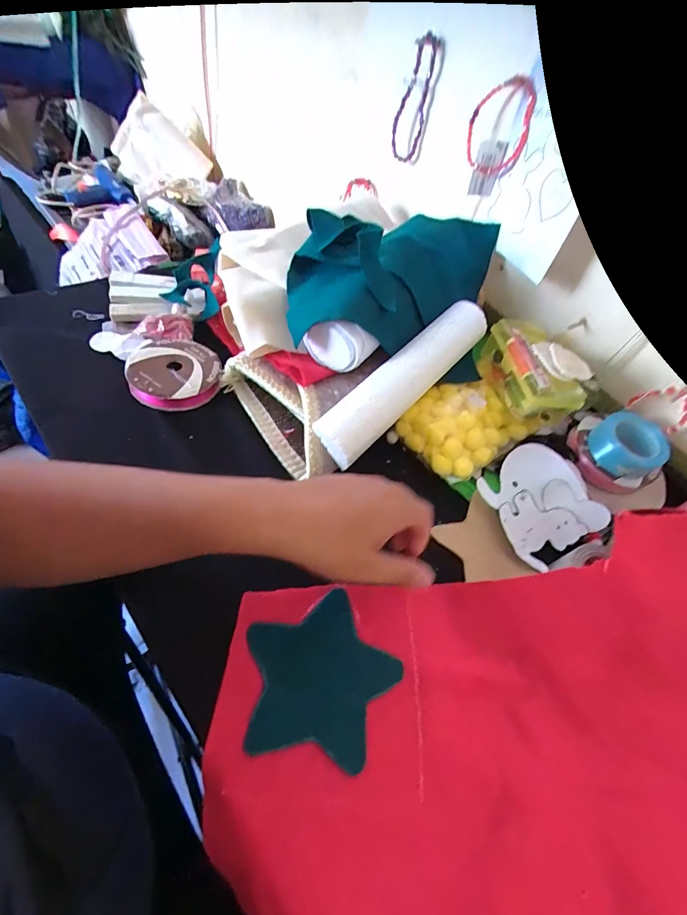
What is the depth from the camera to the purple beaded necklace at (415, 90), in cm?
51.2
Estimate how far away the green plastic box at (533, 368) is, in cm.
44.7
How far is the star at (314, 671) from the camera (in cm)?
29.5
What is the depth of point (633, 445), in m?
0.407
